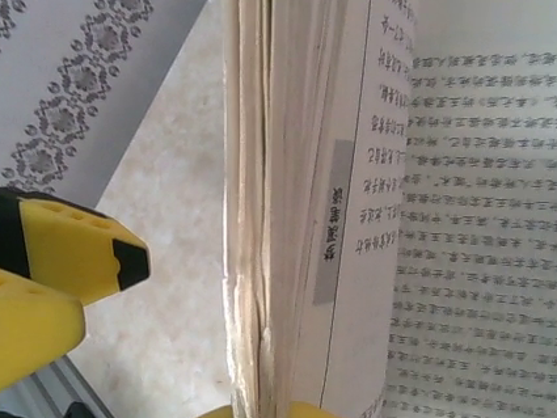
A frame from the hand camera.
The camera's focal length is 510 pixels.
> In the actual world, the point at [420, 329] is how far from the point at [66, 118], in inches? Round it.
approx 23 in
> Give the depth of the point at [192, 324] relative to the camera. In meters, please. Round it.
It's roughly 0.47 m from the lens.
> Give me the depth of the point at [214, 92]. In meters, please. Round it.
Estimated at 0.59 m.
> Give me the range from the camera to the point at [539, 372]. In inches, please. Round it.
7 in, roughly.
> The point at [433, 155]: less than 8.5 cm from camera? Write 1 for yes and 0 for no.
0
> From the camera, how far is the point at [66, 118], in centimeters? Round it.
I'd estimate 66 cm.
